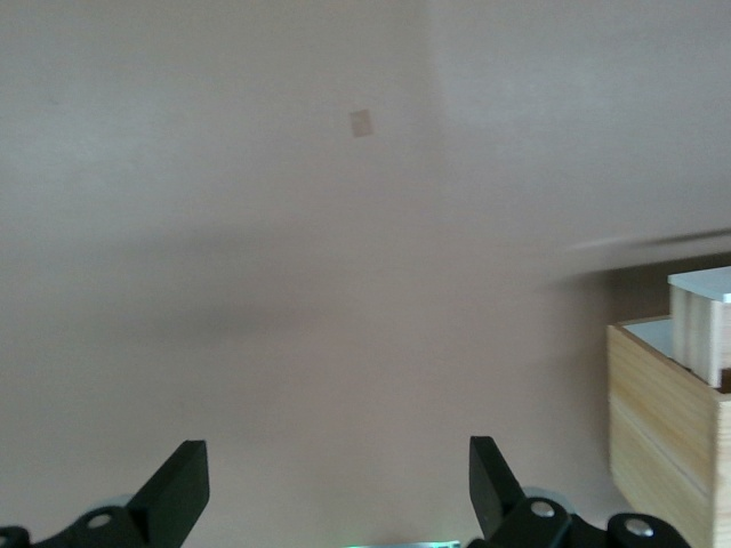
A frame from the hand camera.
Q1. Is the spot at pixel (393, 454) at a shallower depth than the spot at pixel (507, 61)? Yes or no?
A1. no

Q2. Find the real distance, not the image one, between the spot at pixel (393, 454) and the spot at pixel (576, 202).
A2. 43.6 cm

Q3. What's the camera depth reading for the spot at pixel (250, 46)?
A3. 51.2 cm

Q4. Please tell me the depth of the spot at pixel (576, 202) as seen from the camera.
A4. 55.6 cm

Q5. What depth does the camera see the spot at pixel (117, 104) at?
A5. 53.1 cm

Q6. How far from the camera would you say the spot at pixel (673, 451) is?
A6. 48.6 cm

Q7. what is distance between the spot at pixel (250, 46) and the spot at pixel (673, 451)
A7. 66.4 cm

